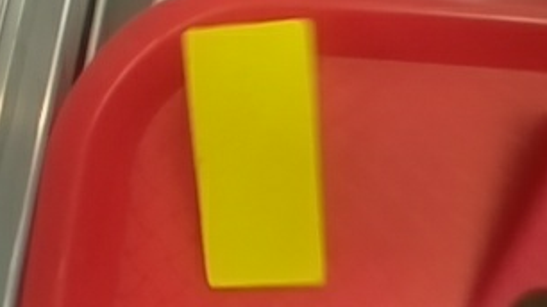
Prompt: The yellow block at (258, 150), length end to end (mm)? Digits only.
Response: 64

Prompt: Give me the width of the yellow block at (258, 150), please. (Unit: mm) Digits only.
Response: 31

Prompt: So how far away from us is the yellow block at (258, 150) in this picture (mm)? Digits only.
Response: 142

